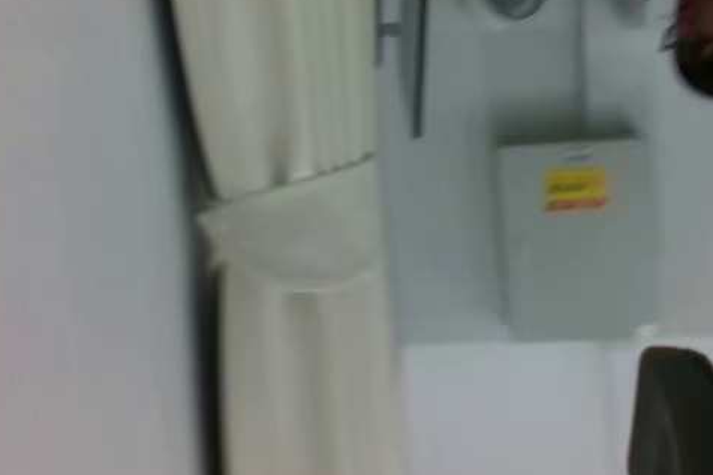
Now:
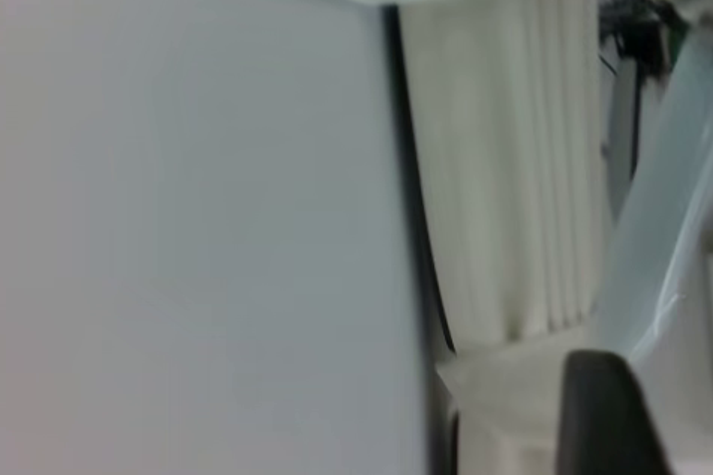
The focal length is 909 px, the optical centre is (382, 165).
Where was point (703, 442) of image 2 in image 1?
[489, 324]
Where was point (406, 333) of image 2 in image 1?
[160, 175]
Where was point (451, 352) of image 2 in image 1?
[214, 200]
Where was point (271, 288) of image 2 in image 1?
out of view
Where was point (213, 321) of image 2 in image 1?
out of view
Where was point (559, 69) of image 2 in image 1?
out of view
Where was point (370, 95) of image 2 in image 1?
out of view
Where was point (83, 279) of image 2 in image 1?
out of view
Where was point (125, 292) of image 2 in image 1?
out of view
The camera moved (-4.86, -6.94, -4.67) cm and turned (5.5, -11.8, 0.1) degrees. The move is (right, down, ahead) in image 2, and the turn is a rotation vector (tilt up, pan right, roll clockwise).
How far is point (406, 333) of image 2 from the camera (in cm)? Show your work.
In image 1: (160, 175)
Lens distortion: small
With the camera's turn undone = (160, 175) rotated by (-5.5, 11.8, -0.1) degrees = (351, 262)
Shift in y = 262 - 333 = -71 px
Pixels from centre = 262 - 165 = 97 px
Depth = (focal length * move down - pixels from centre * move ahead) / shift = (909 * (-6.94) - 97 * (-4.67)) / (-71) = (-6308.46 - (-452.99)) / (-71) = -5855.47 / (-71) = 82.5 cm
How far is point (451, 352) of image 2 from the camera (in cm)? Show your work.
In image 1: (214, 200)
Lens distortion: small
With the camera's turn undone = (214, 200) rotated by (-5.5, 11.8, -0.1) degrees = (403, 287)
Shift in y = 287 - 352 = -65 px
Pixels from centre = 287 - 165 = 122 px
Depth = (focal length * move down - pixels from centre * move ahead) / shift = (909 * (-6.94) - 122 * (-4.67)) / (-65) = (-6308.46 - (-569.74)) / (-65) = -5738.72 / (-65) = 88.3 cm
